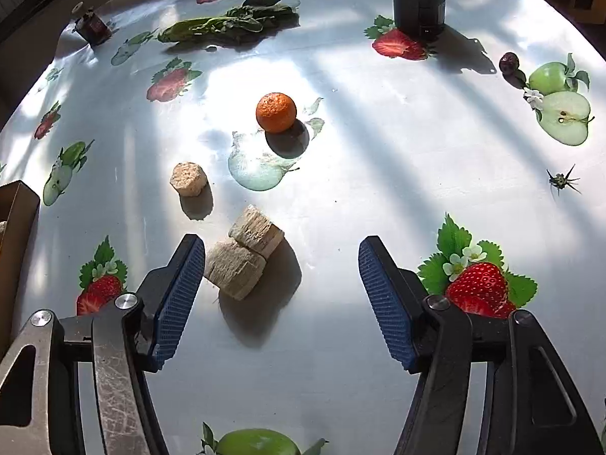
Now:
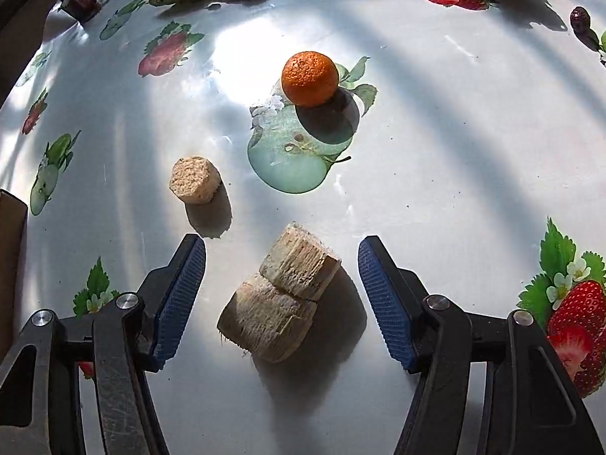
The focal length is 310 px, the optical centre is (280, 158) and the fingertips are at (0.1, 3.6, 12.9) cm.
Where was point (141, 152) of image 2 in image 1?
[146, 159]
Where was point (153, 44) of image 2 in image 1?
[159, 75]
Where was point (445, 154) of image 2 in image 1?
[368, 167]
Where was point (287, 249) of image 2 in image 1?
[247, 218]
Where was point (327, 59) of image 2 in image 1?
[289, 99]
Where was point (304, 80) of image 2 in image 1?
[270, 112]
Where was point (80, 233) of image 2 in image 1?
[90, 219]
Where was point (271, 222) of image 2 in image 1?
[240, 209]
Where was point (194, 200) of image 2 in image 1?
[187, 193]
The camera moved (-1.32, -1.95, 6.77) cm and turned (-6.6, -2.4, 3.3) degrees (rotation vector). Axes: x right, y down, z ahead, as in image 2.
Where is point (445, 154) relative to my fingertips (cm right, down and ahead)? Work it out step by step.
In image 1: (368, 167)
Lens distortion: too large to triangulate
Depth by eye ≈ 14.0 cm
Right of the camera ≈ 8.3 cm
Down from the camera ≈ -0.2 cm
From the fingertips = (right, down, depth) - fingertips = (8.3, -0.2, 14.0) - (0.1, 3.6, 12.9) = (8.2, -3.8, 1.1) cm
Between the fingers? no
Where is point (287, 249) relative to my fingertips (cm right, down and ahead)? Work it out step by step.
In image 1: (247, 218)
Lens distortion: small
Without the rotation = (247, 218) rotated by (6.6, 2.4, -3.3) degrees = (263, 183)
Shift in y = 183 - 249 = -66 px
Pixels from centre = 183 - 158 = 25 px
Depth = (focal length · move down - pixels from centre · move ahead) / shift = (310 · (-1.95) - 25 · 6.77) / (-66) = (-604.5 - 169.25) / (-66) = -773.75 / (-66) = 11.7 cm
Right of the camera = (x - centre x) · depth / focal length = (287 - 280) · 11.7 / 310 = 0.3 cm
Down from the camera = (y - centre y) · depth / focal length = (249 - 158) · 11.7 / 310 = 3.4 cm
From the fingertips = (right, down, depth) - fingertips = (0.3, 3.4, 11.7) - (0.1, 3.6, 12.9) = (0.2, -0.2, -1.2) cm
Between the fingers? yes
